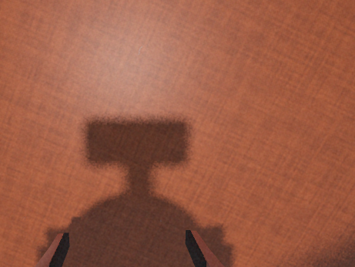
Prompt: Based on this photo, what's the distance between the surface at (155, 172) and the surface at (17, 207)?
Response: Just about 8.5 cm.

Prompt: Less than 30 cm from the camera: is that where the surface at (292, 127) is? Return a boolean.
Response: true

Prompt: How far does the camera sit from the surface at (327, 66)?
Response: 15.0 cm or so.

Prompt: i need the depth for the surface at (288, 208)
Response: 15.9 cm, roughly.

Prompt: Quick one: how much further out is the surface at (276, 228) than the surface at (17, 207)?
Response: Around 3.4 cm deeper.

